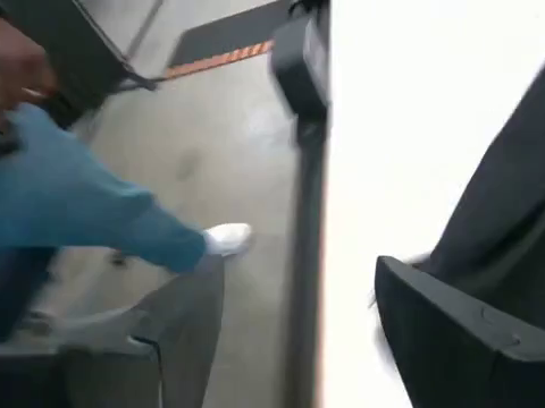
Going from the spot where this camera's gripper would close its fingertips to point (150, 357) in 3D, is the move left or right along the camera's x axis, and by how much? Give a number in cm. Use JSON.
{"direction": "left", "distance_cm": 2.7}

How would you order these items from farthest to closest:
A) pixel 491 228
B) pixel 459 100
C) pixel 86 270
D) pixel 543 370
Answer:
pixel 86 270, pixel 459 100, pixel 491 228, pixel 543 370

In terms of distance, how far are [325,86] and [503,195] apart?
0.432ft

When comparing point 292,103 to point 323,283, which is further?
point 292,103

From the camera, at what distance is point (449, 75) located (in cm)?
23.0

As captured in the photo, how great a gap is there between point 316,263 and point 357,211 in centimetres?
3.5

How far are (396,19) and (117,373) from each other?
12.23 inches

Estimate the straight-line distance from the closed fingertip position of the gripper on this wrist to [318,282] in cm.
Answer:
8.1

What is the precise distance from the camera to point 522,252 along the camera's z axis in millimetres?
156

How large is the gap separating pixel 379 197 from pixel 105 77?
2.08 m

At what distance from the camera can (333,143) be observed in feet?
0.76

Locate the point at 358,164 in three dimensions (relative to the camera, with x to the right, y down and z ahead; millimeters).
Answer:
(50, -23, 215)

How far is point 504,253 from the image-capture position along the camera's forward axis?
15.9cm

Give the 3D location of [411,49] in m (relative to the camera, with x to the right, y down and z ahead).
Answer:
(0.097, -0.108, 0.256)

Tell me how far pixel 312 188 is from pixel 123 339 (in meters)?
0.17

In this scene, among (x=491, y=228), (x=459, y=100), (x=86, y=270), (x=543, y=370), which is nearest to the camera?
(x=543, y=370)

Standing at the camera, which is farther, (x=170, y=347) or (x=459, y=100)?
(x=459, y=100)

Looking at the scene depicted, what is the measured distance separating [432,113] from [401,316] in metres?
0.16

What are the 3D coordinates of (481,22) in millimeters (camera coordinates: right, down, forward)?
(142, -123, 249)

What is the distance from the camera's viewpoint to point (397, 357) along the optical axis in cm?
9.1

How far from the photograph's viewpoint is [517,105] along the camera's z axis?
0.657 ft

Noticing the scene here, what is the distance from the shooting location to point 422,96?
0.746 ft

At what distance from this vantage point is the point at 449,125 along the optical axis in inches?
8.22

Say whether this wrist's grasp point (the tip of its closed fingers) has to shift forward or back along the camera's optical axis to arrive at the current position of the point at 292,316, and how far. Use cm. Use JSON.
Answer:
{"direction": "forward", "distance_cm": 8.1}

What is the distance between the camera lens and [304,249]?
8.16 inches

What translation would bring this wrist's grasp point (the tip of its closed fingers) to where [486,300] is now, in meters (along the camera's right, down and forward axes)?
(0.079, 0.021, 0.042)
